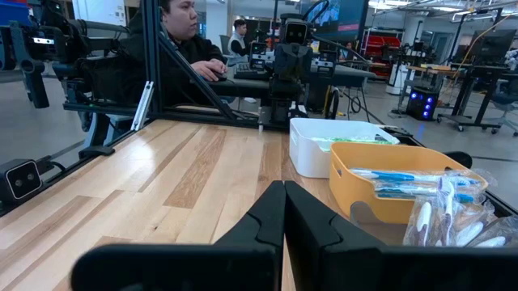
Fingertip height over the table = 0.186 m
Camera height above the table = 0.244 m
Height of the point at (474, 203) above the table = 0.084 m
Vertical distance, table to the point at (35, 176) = 0.027 m
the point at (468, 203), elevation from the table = 0.084 m
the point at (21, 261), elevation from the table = 0.000 m
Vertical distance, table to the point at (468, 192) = 0.091 m
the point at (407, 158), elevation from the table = 0.066 m
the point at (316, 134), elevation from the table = 0.050 m
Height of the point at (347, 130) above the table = 0.064 m
